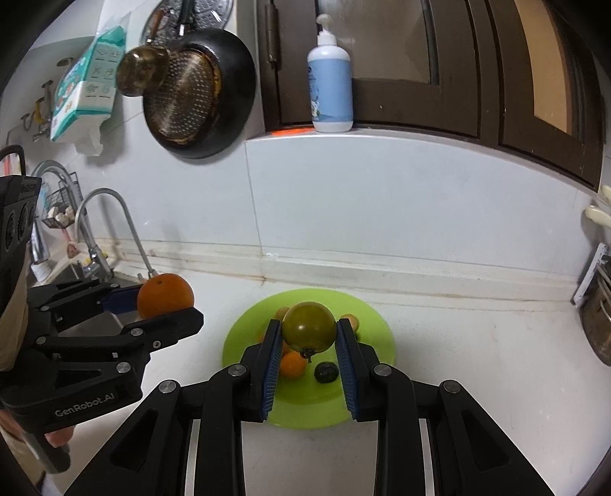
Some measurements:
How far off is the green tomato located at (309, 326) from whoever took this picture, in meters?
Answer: approx. 0.105 m
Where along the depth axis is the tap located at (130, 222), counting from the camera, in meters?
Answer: approx. 0.330 m
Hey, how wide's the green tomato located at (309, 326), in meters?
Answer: approx. 0.027 m
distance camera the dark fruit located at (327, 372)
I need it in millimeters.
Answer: approx. 242 mm
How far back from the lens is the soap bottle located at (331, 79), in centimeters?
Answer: approx. 23.7 cm
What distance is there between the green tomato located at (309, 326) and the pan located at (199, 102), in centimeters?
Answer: approx. 31.8 cm
